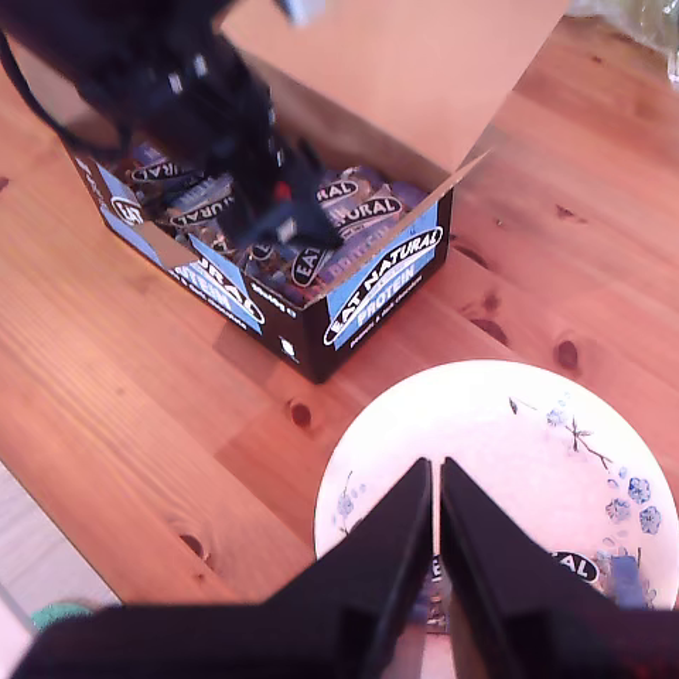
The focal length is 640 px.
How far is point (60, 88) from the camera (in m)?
0.424
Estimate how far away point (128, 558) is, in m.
0.361
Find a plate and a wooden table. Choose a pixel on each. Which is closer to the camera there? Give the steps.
Plate: pixel (432, 425), depth: about 39.5 cm
Wooden table: pixel (642, 269), depth: about 48.8 cm
Compare the depths: 39.5 < 48.8
Closer to the camera: plate
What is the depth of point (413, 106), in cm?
42.5
